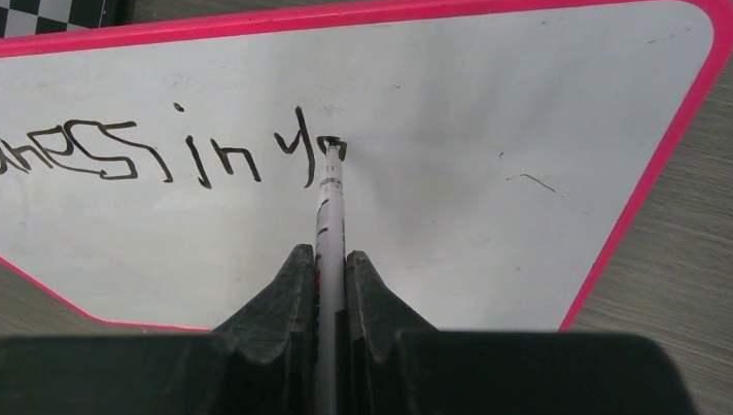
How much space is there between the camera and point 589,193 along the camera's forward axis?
0.195 meters

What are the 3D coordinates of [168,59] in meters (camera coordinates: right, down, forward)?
(-0.073, -0.055, 0.159)

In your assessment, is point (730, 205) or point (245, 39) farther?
point (730, 205)

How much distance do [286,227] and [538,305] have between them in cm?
16.5

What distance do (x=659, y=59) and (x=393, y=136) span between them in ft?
0.296

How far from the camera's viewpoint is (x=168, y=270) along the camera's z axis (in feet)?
1.017

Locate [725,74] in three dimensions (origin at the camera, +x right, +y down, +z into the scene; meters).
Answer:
(0.265, -0.099, 0.342)

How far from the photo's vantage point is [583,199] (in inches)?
7.85

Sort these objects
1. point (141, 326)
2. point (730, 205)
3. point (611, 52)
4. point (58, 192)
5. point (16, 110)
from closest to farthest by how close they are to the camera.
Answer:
point (611, 52), point (16, 110), point (58, 192), point (730, 205), point (141, 326)

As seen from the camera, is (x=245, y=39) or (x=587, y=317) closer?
(x=245, y=39)

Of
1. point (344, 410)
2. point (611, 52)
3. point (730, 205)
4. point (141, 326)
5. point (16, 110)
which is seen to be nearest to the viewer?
point (344, 410)

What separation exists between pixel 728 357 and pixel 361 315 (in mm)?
399

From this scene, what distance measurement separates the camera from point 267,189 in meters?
0.219

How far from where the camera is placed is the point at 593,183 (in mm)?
190

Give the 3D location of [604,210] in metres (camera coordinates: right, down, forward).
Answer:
(0.106, 0.001, 0.203)

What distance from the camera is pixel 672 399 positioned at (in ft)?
0.109

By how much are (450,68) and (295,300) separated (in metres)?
0.096

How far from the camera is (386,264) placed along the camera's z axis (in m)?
0.266

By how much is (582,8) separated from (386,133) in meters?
0.078

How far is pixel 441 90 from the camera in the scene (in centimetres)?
15.9

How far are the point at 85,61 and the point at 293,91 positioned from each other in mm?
81

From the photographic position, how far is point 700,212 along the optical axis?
352mm

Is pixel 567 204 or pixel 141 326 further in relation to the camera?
pixel 141 326
